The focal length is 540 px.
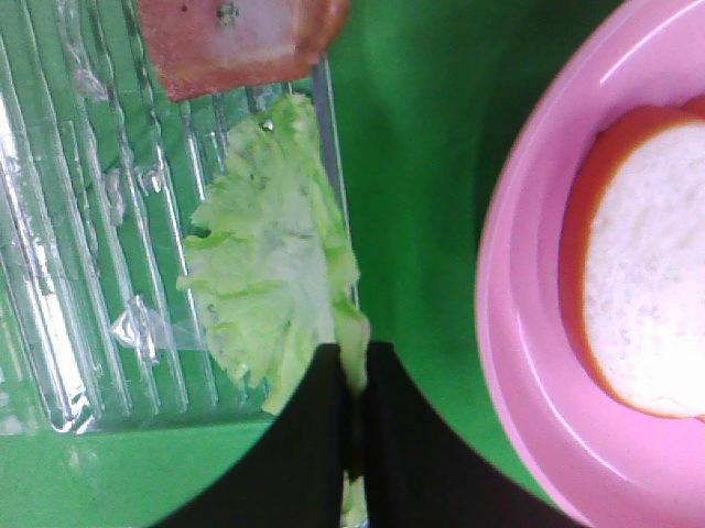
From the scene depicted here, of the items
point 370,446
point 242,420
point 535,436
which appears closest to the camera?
point 370,446

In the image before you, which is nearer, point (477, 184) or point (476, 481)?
point (476, 481)

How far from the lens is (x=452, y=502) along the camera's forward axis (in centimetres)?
6.3

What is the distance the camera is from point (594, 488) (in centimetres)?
17.6

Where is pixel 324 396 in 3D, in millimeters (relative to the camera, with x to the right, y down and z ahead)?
(-4, 27, 92)

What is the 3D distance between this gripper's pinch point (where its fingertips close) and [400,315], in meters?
0.069

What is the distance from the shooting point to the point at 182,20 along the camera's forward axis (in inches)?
6.33

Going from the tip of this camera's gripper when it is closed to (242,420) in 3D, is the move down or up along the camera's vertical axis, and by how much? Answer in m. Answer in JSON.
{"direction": "down", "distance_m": 0.035}

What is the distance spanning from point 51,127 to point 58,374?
90 mm

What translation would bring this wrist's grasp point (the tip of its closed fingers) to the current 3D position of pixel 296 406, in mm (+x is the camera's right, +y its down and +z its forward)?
(-9, -4, -31)

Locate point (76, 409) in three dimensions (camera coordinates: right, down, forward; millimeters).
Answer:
(-102, 63, 205)

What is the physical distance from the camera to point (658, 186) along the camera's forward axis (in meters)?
0.147

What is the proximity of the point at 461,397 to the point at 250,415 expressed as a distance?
0.077 m

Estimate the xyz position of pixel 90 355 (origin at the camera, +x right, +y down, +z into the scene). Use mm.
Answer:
(-94, 42, 198)

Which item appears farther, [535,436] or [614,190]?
[535,436]

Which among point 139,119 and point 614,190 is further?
point 139,119

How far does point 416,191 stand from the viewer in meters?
0.175

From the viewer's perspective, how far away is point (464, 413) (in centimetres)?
19.7

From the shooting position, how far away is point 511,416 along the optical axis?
161mm

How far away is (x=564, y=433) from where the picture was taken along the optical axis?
177mm

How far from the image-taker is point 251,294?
177 mm

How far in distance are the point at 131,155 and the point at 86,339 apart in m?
0.070

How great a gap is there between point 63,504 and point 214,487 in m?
0.194

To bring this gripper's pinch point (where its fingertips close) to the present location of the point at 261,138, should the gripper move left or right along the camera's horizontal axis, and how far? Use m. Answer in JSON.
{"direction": "left", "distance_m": 0.028}

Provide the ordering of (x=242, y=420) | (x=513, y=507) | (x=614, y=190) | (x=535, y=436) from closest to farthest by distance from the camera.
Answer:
(x=513, y=507) < (x=614, y=190) < (x=535, y=436) < (x=242, y=420)

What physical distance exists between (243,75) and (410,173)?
0.195 feet

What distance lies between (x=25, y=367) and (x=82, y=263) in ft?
0.160
